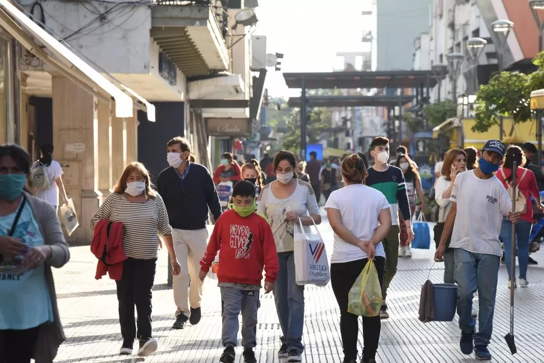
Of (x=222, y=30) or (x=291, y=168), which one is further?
(x=222, y=30)

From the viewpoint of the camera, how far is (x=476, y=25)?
53656 millimetres

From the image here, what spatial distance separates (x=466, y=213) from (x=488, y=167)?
0.41 meters

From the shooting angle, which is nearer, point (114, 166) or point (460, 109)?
point (114, 166)

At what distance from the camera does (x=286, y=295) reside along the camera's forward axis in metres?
8.14

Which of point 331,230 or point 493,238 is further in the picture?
point 331,230

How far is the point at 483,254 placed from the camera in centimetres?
786

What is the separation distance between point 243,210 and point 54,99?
11886 millimetres

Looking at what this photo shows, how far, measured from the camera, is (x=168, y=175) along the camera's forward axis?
9.54 meters

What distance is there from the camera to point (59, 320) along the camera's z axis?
4.96 meters

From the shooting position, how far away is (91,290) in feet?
40.2

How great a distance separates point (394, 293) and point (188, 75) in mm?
15759

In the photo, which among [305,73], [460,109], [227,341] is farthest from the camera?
[305,73]

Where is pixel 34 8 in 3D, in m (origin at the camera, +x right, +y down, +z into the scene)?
(-4.21, -3.07, 17.53)

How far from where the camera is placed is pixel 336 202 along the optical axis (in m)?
7.35

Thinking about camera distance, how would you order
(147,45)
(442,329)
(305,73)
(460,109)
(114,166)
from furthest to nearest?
1. (305,73)
2. (460,109)
3. (114,166)
4. (147,45)
5. (442,329)

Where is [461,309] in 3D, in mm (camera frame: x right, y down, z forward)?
(1529, 1037, 7992)

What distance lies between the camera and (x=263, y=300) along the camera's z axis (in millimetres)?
11812

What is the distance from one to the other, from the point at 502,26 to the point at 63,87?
12394mm

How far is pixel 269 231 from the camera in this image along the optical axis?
7.55 meters

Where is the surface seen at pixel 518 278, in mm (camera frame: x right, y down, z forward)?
(3335, 1313, 13391)

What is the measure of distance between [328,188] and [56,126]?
60.2 ft

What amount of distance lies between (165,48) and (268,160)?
15.4 m
